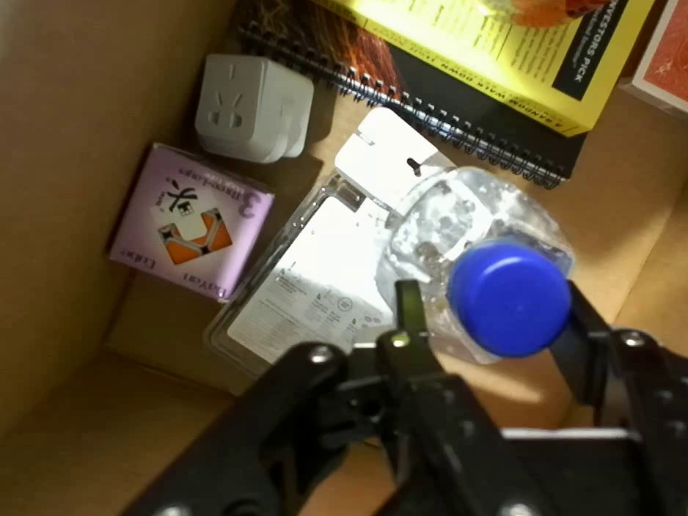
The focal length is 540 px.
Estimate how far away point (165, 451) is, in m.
0.274
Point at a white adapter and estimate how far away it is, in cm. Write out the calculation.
Location: (255, 100)
Endpoints: (199, 98), (308, 118)
Span in the image = √((308 − 199)² + (118 − 98)²) = 111 px
Actual span ≈ 5.5 cm
Depth = focal length × actual span / span in the image = 540 × 5.5 / 111 = 26.8 cm
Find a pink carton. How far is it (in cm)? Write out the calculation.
Location: (196, 209)
Endpoints: (130, 198), (252, 248)
Span in the image = √((252 − 130)² + (248 − 198)²) = 132 px
Actual span ≈ 6.1 cm
Depth = focal length × actual span / span in the image = 540 × 6.1 / 132 = 25.0 cm
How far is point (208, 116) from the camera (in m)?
0.274
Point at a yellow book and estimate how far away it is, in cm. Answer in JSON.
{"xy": [545, 69], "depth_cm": 28.8}
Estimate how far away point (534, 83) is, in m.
0.288
